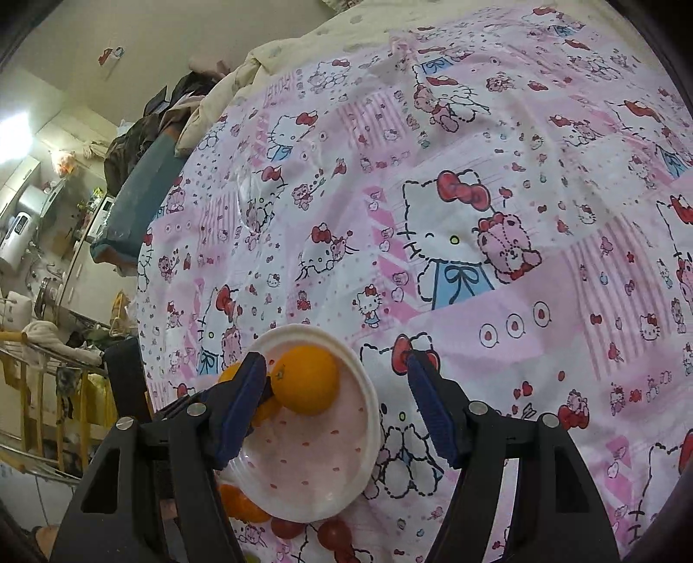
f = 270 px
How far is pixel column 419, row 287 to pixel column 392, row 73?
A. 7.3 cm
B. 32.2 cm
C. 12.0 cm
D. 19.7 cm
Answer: B
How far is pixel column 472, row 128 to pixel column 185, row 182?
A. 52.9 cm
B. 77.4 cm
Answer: A
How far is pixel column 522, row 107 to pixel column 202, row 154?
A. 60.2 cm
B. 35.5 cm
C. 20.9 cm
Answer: A
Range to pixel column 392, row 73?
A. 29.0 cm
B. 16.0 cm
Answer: A
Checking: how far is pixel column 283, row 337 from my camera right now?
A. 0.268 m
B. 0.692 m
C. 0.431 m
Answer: A
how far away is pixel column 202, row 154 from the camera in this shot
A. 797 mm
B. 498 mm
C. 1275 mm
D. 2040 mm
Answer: B
